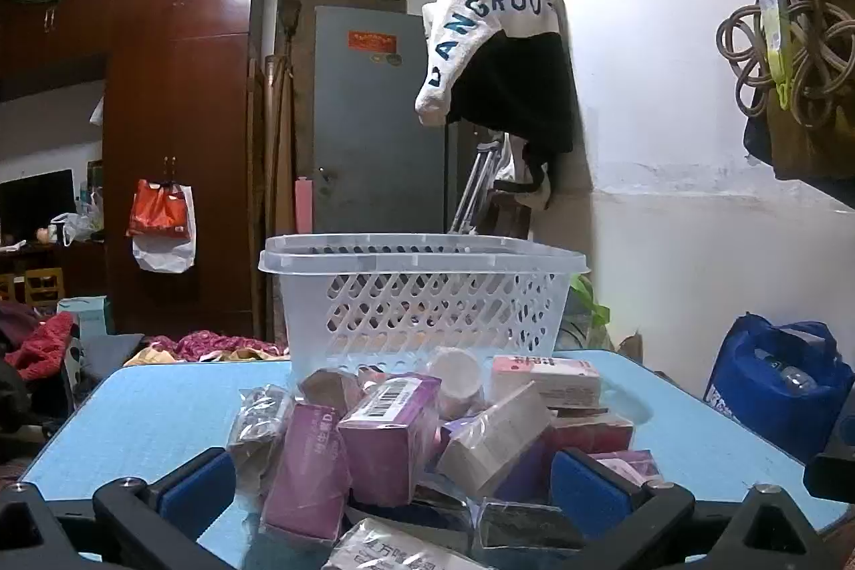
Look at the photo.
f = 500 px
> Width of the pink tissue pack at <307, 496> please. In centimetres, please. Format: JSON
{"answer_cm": 3.5}
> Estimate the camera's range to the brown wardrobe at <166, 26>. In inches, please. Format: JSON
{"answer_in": 77.3}
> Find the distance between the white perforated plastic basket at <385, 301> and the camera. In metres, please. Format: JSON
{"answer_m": 0.388}
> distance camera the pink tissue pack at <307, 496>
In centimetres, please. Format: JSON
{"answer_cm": 21.7}
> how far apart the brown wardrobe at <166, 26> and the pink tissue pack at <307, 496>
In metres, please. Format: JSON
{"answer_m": 2.642}
